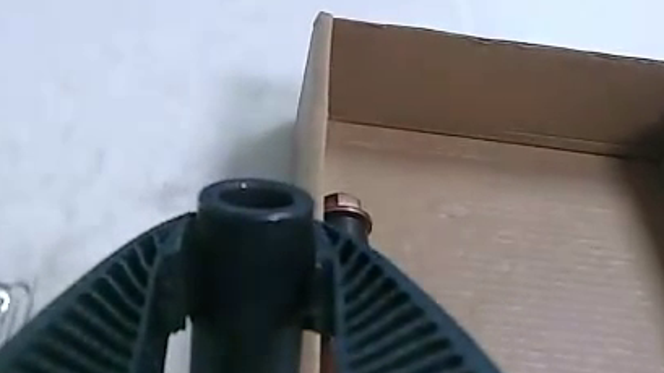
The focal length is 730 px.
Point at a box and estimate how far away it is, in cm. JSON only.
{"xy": [530, 81], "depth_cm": 25.9}
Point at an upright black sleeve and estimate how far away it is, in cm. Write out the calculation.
Pixel: (250, 317)
Opposite edges: (189, 300), (310, 300)
Size in pixels = 310 - 189 = 121 px
True size ≈ 2.0 cm
Distance from the camera = focal length * true size / size in pixels = 730 * 2.0 / 121 = 12.1 cm
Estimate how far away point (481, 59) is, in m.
0.25
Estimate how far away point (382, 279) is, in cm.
11.1
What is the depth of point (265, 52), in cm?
30.5
